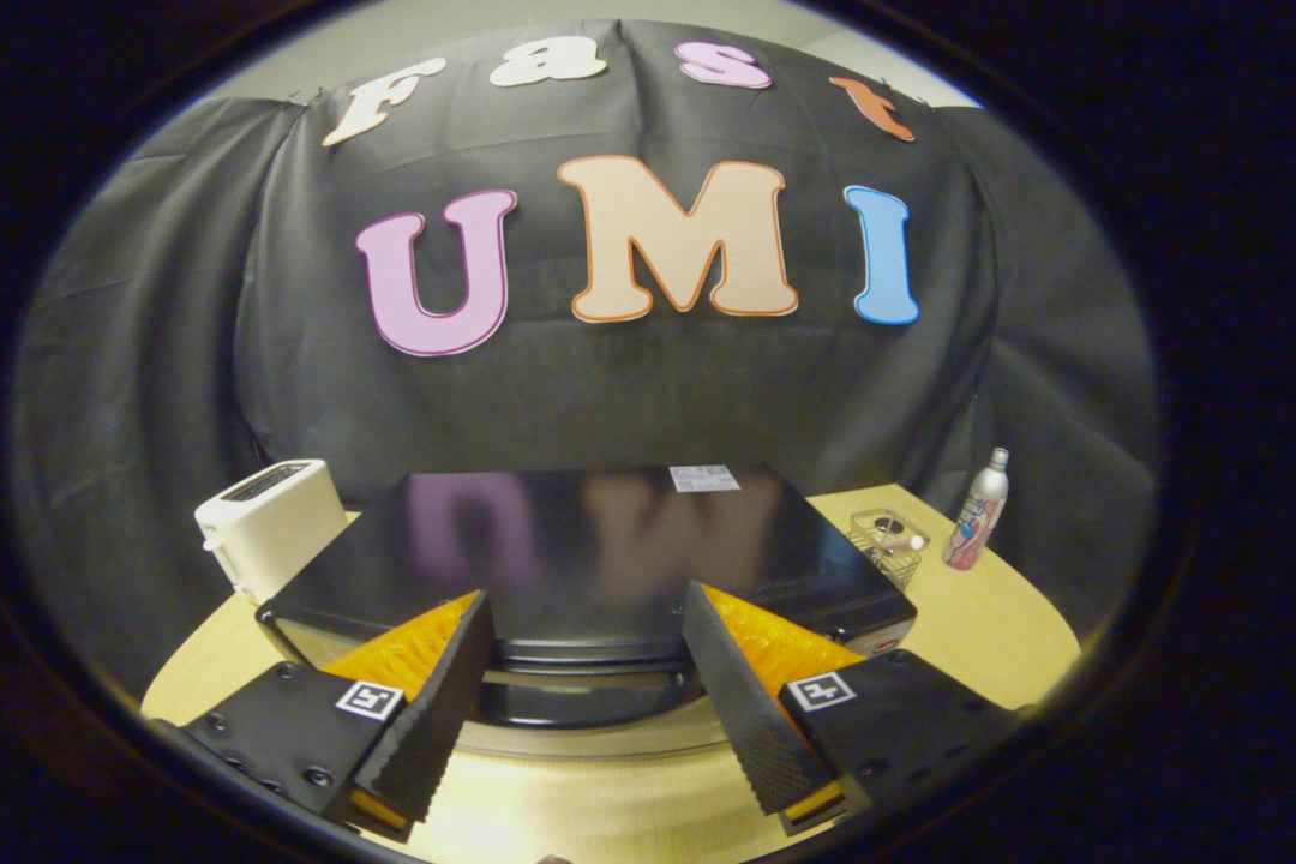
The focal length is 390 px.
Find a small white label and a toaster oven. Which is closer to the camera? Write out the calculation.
Small white label: at (705, 478), depth ≈ 28.3 cm
Toaster oven: at (586, 541), depth ≈ 21.1 cm
Comparison: 21.1 < 28.3
Answer: toaster oven
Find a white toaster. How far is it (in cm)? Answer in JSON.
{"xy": [271, 525], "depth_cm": 33.4}
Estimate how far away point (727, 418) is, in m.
0.59
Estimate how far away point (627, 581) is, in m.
0.17
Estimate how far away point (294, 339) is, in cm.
55.6
